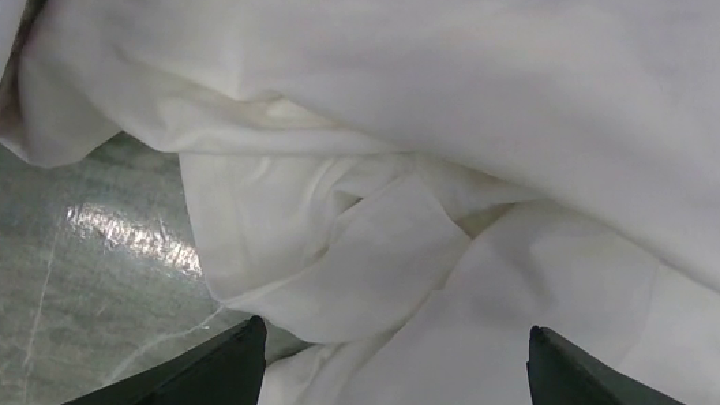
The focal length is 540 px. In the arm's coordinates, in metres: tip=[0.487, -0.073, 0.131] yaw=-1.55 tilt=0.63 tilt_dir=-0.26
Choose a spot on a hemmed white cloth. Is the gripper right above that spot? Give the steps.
Hemmed white cloth: pixel (638, 108)
Where the gripper would land: (369, 265)
Offset right in the image ≈ 0.103 m
Offset up in the image ≈ 0.062 m
Image right, in the arm's axes = (cos(yaw), sin(yaw)) = (cos(-1.55), sin(-1.55)) = (0.021, -1.000)
Image up, in the arm's axes = (-sin(yaw), cos(yaw)) = (1.000, 0.021)
Move = offset right × image right + offset up × image up = 0.103 × (0.021, -1.000) + 0.062 × (1.000, 0.021) = (0.064, -0.102) m
New position = tip + move = (0.487, -0.073) + (0.064, -0.102) = (0.551, -0.175) m
Distance to move = √(0.064² + (-0.102)²) = 0.120 m
Lined up (within 0.02 m)? 0.120 ≥ 0.02, so no
